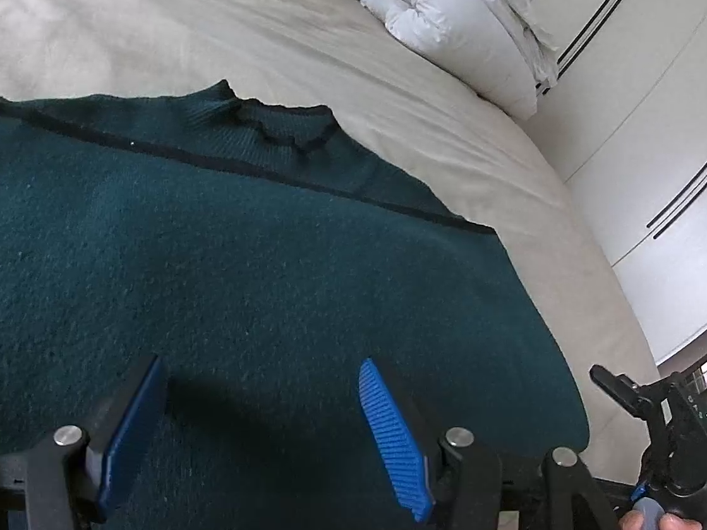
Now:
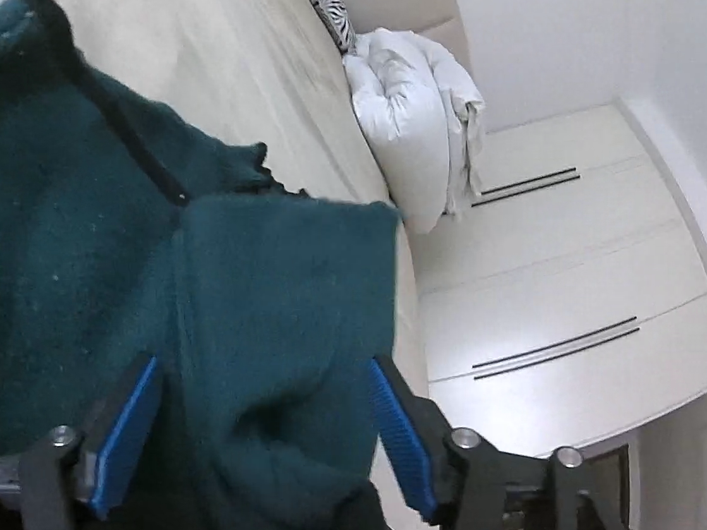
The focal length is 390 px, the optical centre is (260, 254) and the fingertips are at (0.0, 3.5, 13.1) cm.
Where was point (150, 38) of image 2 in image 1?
[79, 64]
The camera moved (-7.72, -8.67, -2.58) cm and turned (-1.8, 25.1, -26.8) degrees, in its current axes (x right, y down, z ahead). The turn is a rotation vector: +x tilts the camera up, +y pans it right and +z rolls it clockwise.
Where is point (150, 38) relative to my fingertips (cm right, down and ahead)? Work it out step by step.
In image 1: (79, 64)
Lens distortion: too large to triangulate
Depth: about 20.1 cm
Right of the camera: about -6.6 cm
Down from the camera: about -12.9 cm
Offset = (right, down, depth) - fingertips = (-6.6, -12.9, 20.1) - (0.0, 3.5, 13.1) = (-6.6, -16.4, 7.0) cm
Is that point where the fingertips would close? no
